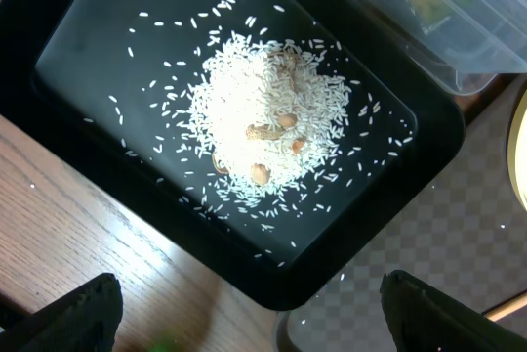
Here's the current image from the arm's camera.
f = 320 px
Q: How far must the end effector travel sideways and vertically to aim directly at the black tray seen at <48, 71>? I need it in meters. A rough figure will do.
A: Left by 0.15 m and up by 0.04 m
Q: How far forward until the jaws are level with the black tray seen at <48, 71>? I need it in meters. A rough figure will do.
A: 0.17 m
